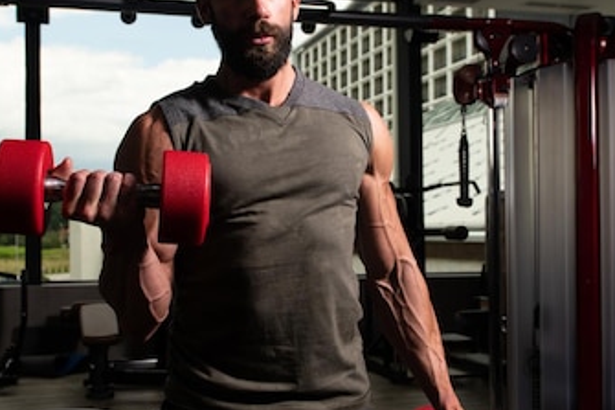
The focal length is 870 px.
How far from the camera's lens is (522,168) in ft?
12.2

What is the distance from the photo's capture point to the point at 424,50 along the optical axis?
7.34 meters

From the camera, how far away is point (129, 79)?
6.31 meters

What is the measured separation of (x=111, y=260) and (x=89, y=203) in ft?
0.61

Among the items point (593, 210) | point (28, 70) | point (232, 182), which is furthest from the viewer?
point (28, 70)

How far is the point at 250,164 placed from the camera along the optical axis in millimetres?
1291

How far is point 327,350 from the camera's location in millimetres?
1314

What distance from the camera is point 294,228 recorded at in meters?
1.30

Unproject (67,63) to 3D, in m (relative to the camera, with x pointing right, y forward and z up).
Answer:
(-1.75, 6.43, 1.03)

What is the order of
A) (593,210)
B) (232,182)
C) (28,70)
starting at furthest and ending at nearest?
(28,70), (593,210), (232,182)

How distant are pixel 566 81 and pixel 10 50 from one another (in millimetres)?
4354

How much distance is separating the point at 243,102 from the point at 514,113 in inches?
104

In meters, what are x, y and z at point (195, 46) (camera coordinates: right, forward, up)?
(-0.77, 6.05, 1.09)

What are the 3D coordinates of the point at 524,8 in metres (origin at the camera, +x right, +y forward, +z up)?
(1.61, 6.43, 1.45)

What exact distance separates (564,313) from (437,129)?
361 centimetres

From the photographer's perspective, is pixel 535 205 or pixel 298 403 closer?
pixel 298 403

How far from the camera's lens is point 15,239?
6.66 metres

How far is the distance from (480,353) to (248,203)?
5.20 m

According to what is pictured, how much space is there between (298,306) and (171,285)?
20 cm

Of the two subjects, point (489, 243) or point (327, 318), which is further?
point (489, 243)

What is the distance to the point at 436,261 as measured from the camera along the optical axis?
801 cm

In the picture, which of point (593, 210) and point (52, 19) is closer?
point (593, 210)

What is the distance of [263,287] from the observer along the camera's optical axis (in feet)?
4.22
